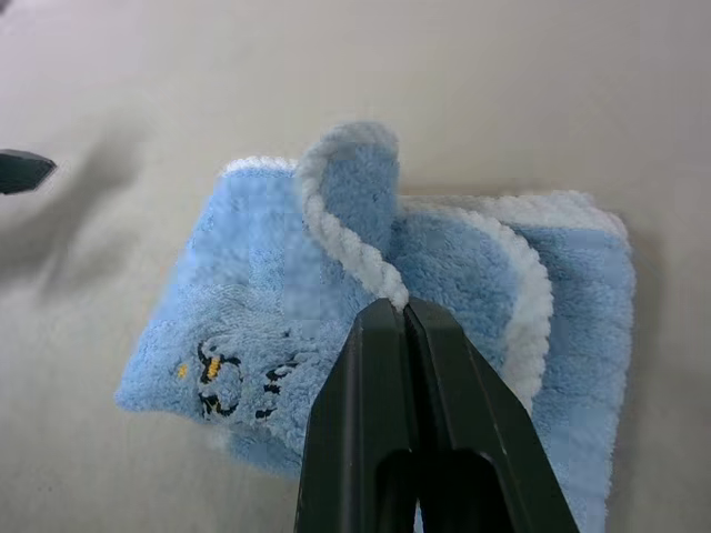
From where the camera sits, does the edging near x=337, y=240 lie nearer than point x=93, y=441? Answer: Yes
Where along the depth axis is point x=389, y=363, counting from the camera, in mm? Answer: 68
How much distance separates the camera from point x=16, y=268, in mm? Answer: 272
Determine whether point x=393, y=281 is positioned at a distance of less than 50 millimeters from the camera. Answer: No
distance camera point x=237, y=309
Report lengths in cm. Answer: 13.6
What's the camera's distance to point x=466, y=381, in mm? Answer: 66
